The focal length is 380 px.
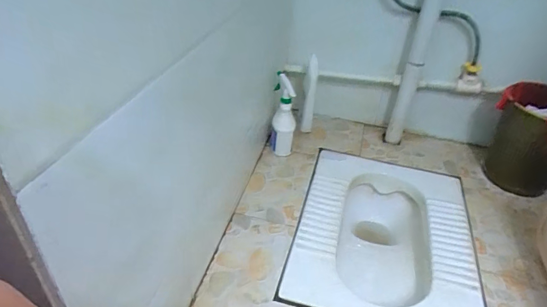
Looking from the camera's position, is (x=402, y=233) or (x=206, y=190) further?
(x=402, y=233)

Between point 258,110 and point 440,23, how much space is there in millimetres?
546

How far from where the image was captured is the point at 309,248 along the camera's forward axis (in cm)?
85.7

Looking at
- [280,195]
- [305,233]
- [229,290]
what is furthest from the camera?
[280,195]

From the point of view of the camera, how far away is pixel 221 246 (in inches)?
32.73

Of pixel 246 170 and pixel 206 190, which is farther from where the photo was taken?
pixel 246 170

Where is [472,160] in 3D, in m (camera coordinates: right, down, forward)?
(0.619, 0.022, 1.167)

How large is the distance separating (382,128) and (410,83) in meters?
0.187

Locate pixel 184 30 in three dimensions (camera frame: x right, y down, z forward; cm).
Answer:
(-14.4, -20.0, 64.0)

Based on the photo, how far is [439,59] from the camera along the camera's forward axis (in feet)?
3.584

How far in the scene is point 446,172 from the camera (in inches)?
44.09

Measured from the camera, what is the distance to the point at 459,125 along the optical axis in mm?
1203

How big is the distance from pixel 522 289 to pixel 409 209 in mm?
372

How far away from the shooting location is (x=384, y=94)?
48.62 inches

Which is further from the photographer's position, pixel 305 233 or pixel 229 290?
pixel 305 233

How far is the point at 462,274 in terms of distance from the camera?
32.01 inches

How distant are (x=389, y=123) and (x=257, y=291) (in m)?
0.731

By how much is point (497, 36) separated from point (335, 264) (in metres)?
0.778

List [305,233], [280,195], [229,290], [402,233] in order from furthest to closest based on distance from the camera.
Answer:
[402,233], [280,195], [305,233], [229,290]

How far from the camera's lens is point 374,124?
4.239 ft

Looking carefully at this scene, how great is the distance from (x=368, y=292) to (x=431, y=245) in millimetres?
202

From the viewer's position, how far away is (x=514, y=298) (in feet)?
2.533

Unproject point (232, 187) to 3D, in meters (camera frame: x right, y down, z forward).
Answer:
(-0.096, 0.080, 0.894)
